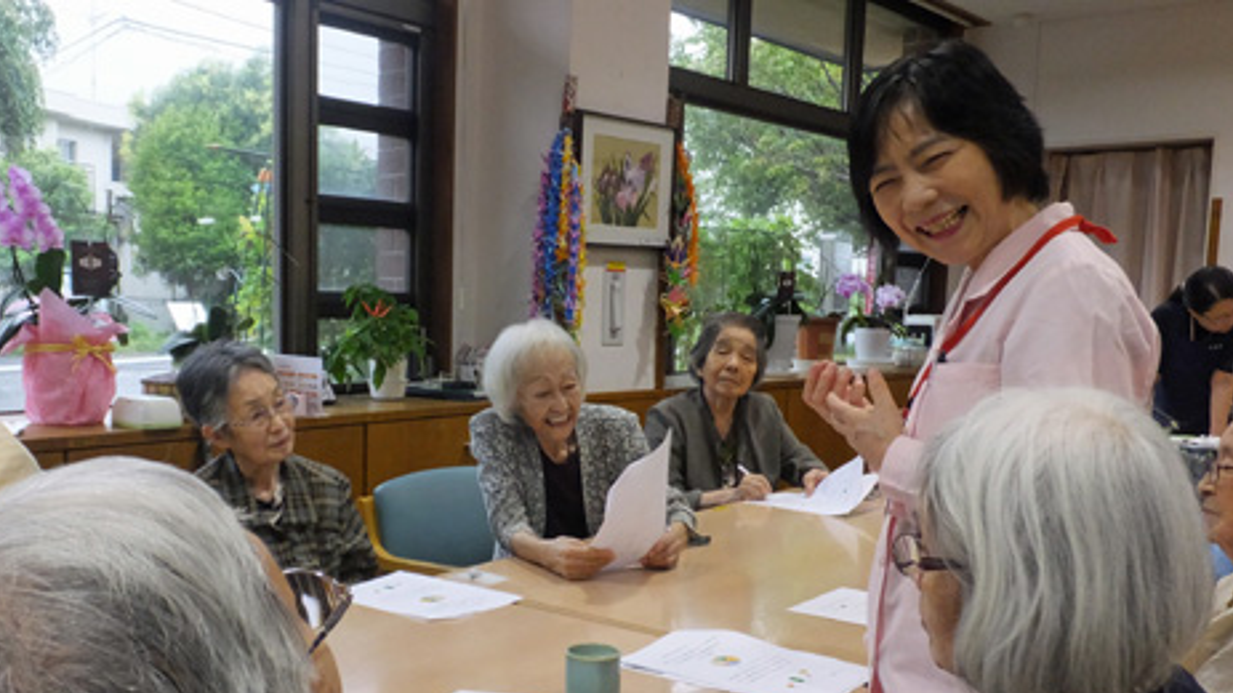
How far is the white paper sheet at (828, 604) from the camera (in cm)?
229.9
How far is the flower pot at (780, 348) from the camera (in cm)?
586.7
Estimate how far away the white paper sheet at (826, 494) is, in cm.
337.9
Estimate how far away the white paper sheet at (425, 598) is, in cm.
229.7
